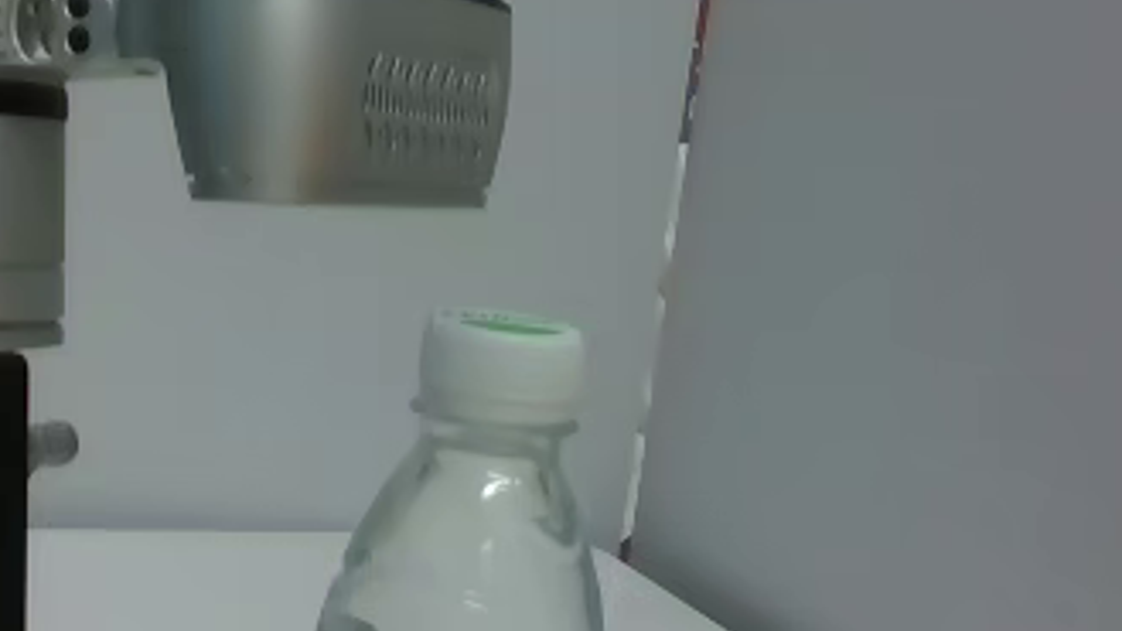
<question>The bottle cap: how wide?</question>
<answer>About 2.0 cm.</answer>
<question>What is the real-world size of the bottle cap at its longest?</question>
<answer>About 3.1 cm.</answer>
